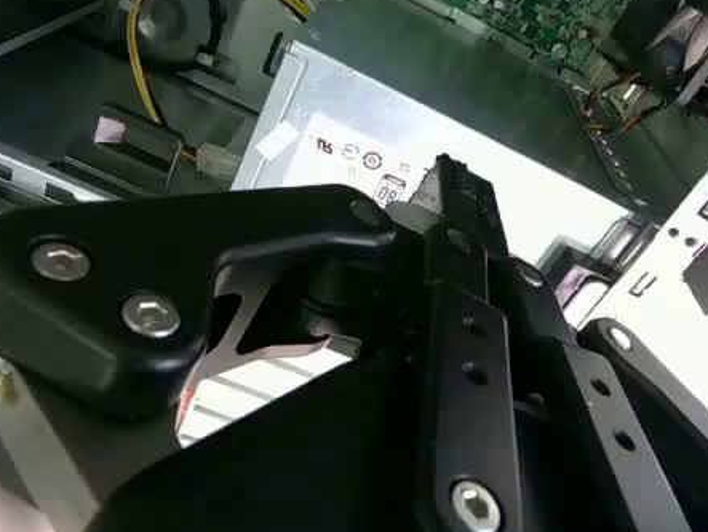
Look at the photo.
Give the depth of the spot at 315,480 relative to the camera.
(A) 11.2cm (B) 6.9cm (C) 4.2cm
(B)
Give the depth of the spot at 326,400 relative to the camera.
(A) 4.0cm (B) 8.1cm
(B)
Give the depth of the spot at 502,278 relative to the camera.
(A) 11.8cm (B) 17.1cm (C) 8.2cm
(A)
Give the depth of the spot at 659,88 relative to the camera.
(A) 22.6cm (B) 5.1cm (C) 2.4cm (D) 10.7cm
(A)
